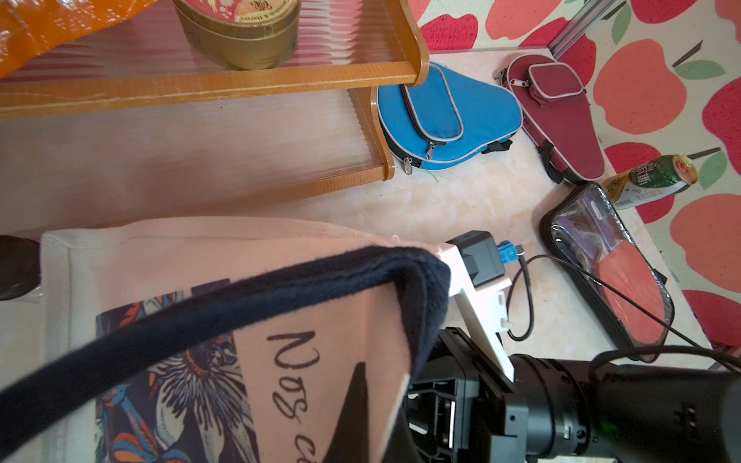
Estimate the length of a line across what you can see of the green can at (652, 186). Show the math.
Physical size ≈ 6.3 cm
Edge pixels: (643, 164), (658, 199)
Size in pixels = sqrt((658 - 643)^2 + (199 - 164)^2) = 38 px
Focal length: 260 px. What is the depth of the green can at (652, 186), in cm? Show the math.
Distance = focal length * physical size / size in pixels = 260 * 6.3 / 38 = 43.1 cm
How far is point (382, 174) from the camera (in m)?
0.382
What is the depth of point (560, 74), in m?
0.528
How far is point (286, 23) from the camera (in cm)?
20.6
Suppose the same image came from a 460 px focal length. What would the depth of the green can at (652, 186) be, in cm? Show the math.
Distance = focal length * physical size / size in pixels = 460 * 6.3 / 38 = 76.3 cm
